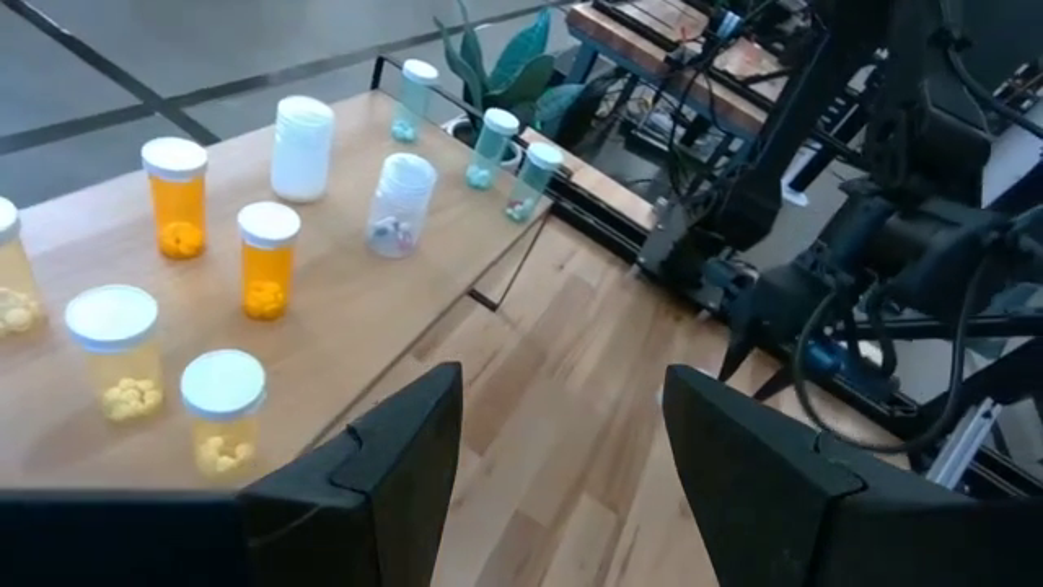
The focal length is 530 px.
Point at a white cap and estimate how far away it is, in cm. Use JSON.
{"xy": [222, 377], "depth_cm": 18.5}
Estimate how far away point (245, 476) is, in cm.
22.1
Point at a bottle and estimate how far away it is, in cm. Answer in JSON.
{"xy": [305, 124], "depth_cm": 31.9}
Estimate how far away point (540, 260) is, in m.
0.65
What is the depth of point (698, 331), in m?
0.68
